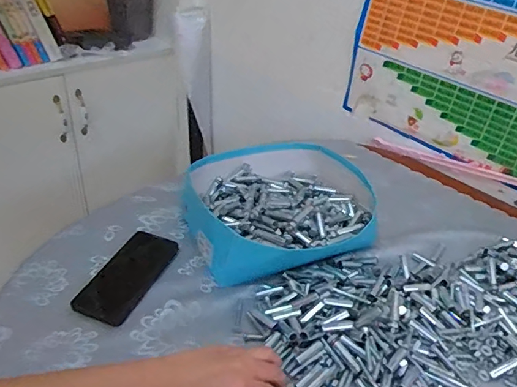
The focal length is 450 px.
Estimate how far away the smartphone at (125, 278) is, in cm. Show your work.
Edge pixels: (165, 237), (91, 317)
Real size across the line of sight ≈ 15.6 cm
Size in pixels = √((165 - 91)² + (317 - 237)²) = 109 px
Depth = focal length · real size / size in pixels = 450 · 15.6 / 109 = 64.4 cm
